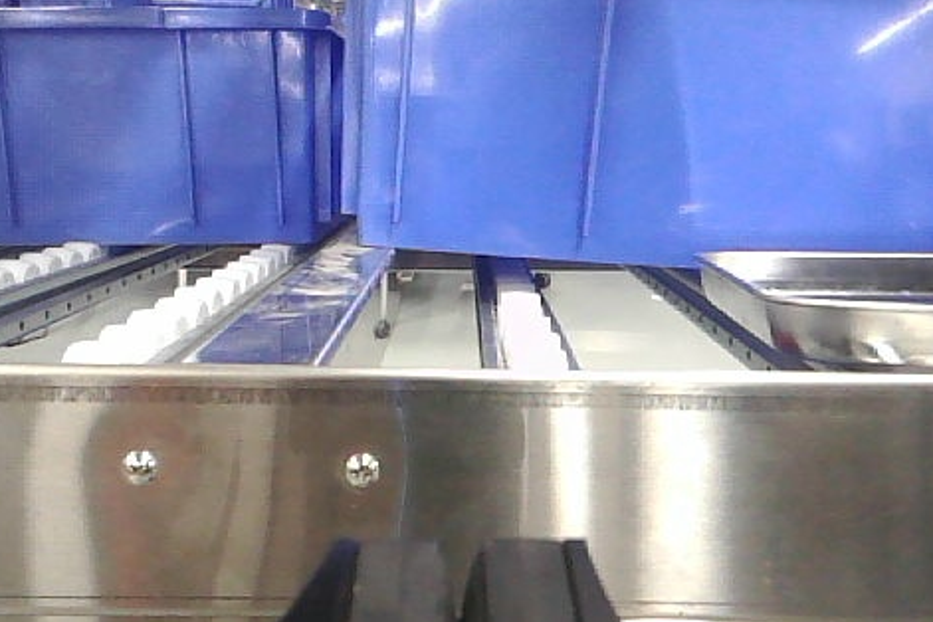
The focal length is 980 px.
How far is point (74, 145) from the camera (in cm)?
75.7
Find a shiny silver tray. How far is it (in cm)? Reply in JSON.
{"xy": [876, 327], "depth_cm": 31.9}
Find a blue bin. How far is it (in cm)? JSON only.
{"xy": [145, 123], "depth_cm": 75.4}
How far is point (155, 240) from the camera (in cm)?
78.8
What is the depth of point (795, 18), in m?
0.493
